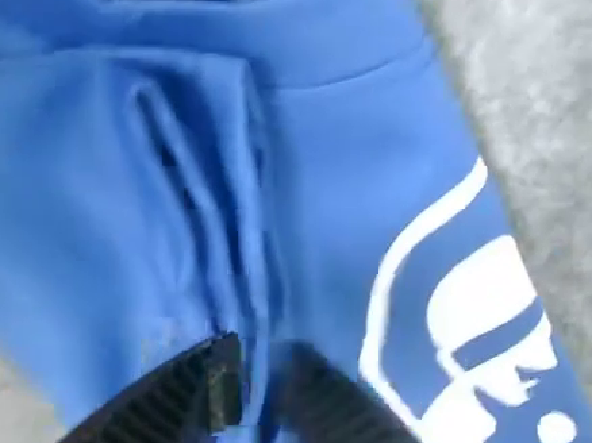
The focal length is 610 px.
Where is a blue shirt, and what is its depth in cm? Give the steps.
Location: (42, 199)
Edge pixels: (33, 370), (487, 171)
Size in pixels = sqrt((487 - 33)^2 + (370 - 171)^2) = 496 px
Real size ≈ 12.9 cm
Distance from the camera = focal length * real size / size in pixels = 610 * 12.9 / 496 = 15.9 cm
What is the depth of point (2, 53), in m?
0.141
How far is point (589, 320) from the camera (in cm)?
18.1
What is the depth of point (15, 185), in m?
0.148
